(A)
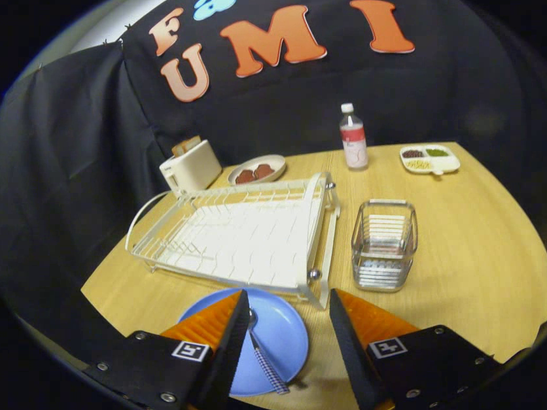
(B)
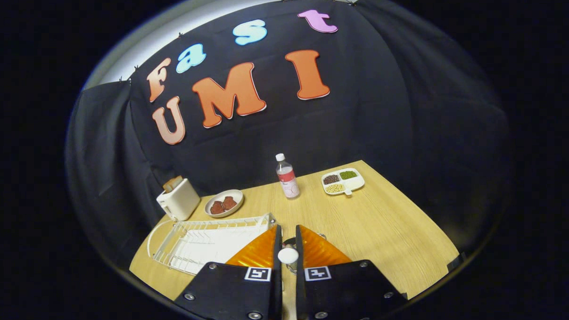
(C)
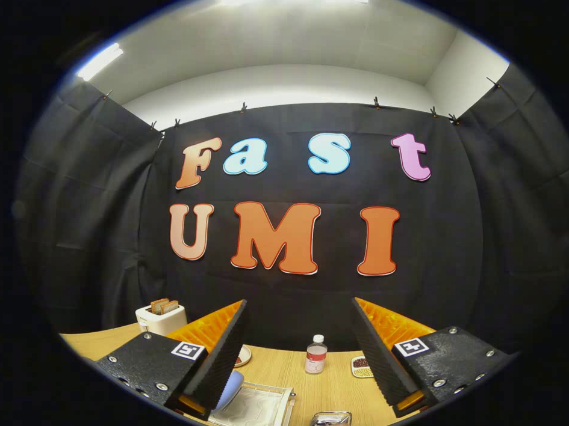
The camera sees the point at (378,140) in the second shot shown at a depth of 0.684 m.
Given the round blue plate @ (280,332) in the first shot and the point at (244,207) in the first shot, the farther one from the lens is the point at (244,207) in the first shot.
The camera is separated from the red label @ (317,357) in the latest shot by 0.381 m.
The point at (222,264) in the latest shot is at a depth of 0.755 m.
